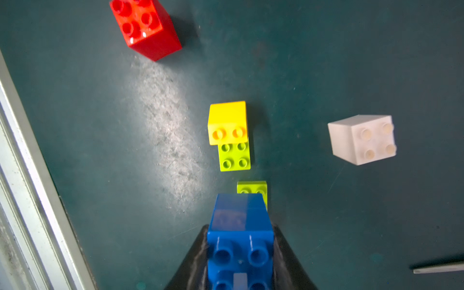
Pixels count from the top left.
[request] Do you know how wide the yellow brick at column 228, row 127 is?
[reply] 3.2 cm
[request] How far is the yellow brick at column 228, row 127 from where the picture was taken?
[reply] I'd estimate 13.4 cm.
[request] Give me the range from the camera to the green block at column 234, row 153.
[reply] Roughly 16.2 cm.
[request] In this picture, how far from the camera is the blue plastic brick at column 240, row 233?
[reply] Somewhere near 7.8 cm.
